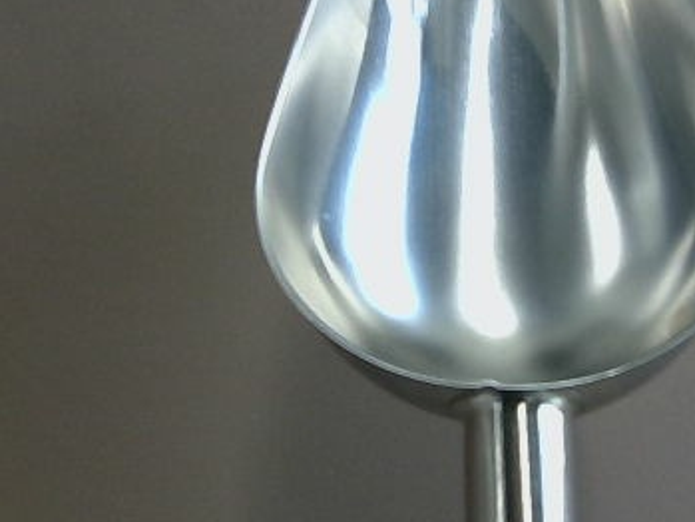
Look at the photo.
Operator: Which is nearer to the camera, would you say: the point at (297, 104) or the point at (124, 240)?
Robot: The point at (297, 104)
Operator: the point at (688, 142) further from lens than the point at (98, 102)
Robot: No
Operator: Give me the depth of the point at (48, 419).
Robot: 284 mm
Operator: Relative to the camera, is the point at (656, 220) farther off than the point at (82, 265)?
Robot: No
Operator: What's the 3D distance the point at (48, 419) to the point at (656, 220)?
Robot: 195 mm
Operator: Taking depth into account, what's the distance between the point at (297, 104) and the point at (124, 240)?
Robot: 130 mm
